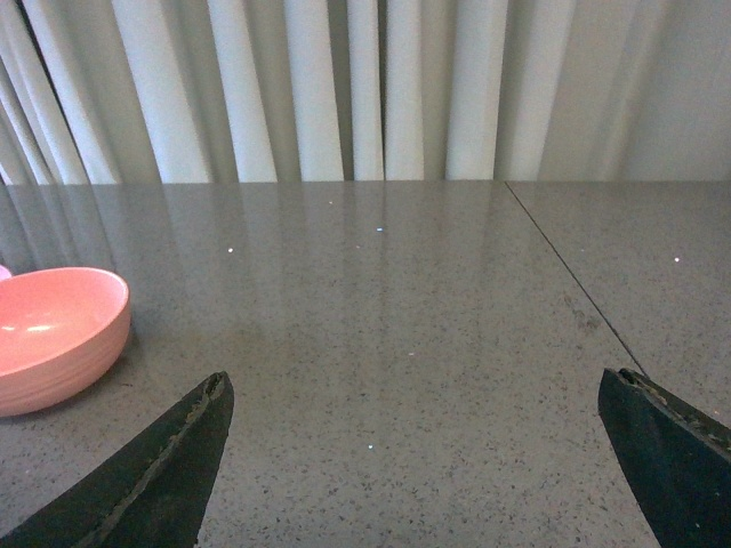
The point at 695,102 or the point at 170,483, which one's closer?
the point at 170,483
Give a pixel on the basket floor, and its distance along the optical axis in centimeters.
I don't see the basket floor anywhere in the frame.
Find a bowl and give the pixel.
51,337
